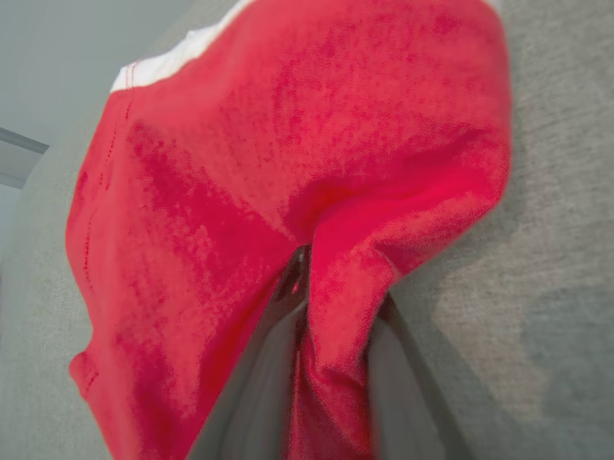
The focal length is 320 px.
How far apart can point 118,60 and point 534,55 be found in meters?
0.789

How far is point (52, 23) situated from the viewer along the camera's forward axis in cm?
57.7

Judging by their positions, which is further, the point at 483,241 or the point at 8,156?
the point at 8,156

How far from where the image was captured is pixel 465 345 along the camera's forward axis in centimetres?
8.6

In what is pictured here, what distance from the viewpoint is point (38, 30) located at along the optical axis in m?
0.589

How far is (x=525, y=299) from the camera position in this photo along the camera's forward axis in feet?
0.264

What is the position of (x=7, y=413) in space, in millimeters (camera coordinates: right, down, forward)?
(-279, 171, 286)

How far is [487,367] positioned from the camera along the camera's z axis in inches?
3.22

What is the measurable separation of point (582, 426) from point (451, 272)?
46 mm

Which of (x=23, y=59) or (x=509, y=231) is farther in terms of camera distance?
(x=23, y=59)

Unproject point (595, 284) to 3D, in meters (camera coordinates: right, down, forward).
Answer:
(0.071, 0.014, 0.073)

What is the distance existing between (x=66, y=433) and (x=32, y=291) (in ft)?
0.534

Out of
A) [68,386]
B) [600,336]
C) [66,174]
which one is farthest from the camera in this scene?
[66,174]

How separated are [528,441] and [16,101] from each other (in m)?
1.104

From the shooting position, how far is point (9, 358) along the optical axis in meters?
0.307

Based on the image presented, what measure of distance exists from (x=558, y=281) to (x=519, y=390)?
3.0 centimetres

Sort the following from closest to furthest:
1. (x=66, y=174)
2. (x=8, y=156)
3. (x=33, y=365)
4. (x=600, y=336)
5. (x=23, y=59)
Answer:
(x=600, y=336) < (x=33, y=365) < (x=66, y=174) < (x=23, y=59) < (x=8, y=156)

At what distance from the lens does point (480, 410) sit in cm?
8.0

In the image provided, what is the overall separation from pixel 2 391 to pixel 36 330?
10.1 centimetres

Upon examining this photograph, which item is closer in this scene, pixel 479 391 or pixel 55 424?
pixel 479 391

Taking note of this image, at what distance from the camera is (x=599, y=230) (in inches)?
2.96

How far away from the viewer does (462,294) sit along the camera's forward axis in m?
0.089

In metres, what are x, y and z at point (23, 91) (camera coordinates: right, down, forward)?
(-0.672, -0.330, 0.735)
